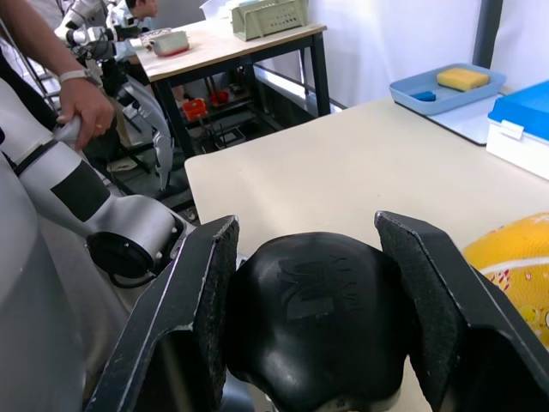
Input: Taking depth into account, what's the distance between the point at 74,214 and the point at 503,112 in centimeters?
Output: 62.2
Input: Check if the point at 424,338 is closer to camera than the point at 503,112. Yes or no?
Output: Yes.
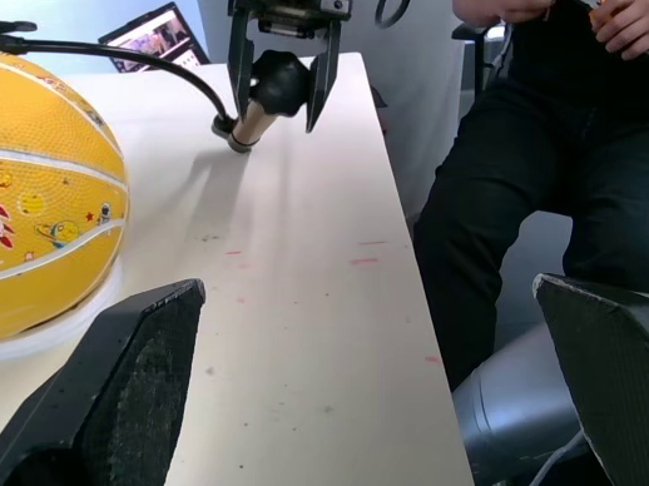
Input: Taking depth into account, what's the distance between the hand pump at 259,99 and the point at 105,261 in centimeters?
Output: 15.5
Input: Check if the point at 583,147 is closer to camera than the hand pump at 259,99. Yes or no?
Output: No.
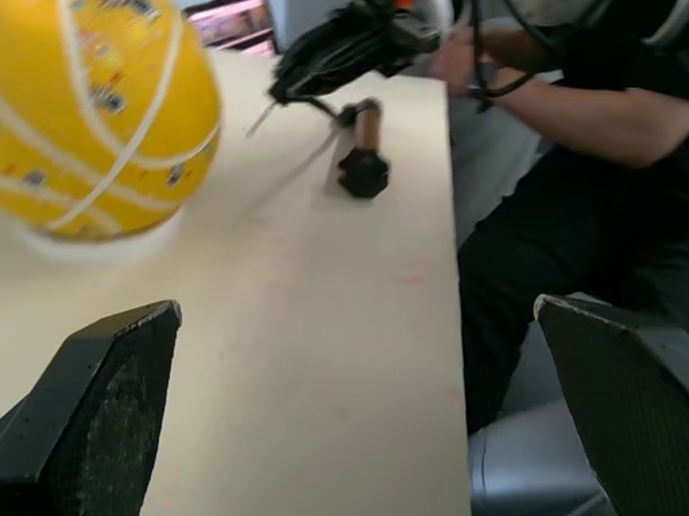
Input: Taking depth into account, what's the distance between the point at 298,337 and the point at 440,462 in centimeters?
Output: 9.9
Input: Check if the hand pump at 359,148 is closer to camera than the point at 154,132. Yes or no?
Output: No.
